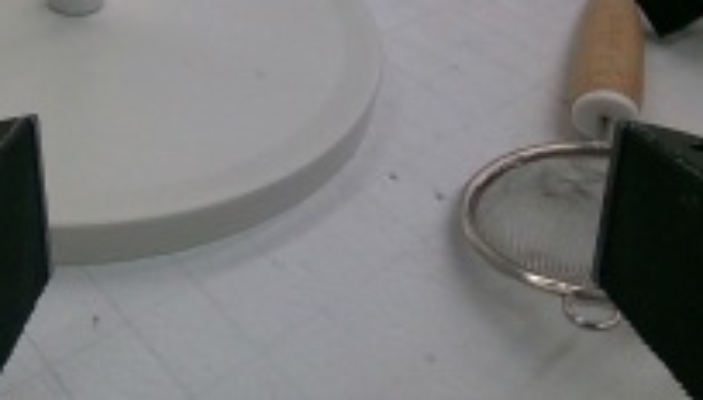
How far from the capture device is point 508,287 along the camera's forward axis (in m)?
0.203

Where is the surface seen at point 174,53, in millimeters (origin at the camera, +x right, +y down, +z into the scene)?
(-57, -47, 232)

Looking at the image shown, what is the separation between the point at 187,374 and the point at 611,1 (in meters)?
0.239

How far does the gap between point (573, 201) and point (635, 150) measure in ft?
0.454

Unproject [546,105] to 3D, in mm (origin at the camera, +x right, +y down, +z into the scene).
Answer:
(68, -34, 275)

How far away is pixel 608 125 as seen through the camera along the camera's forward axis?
0.858ft

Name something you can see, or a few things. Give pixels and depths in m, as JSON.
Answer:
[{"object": "strainer", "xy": [539, 215], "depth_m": 0.228}]

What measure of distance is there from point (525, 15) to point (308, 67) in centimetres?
12.7

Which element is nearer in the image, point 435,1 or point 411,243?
point 411,243

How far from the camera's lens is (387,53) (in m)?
0.280

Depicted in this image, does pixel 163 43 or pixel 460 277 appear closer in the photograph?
pixel 460 277

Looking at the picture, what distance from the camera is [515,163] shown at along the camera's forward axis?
0.242 m

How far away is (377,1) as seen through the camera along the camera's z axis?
12.19 inches

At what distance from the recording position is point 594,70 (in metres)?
0.269

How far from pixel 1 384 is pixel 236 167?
3.11 inches

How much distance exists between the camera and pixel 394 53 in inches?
11.05

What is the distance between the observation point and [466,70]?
0.923 feet

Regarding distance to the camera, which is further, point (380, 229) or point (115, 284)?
point (380, 229)
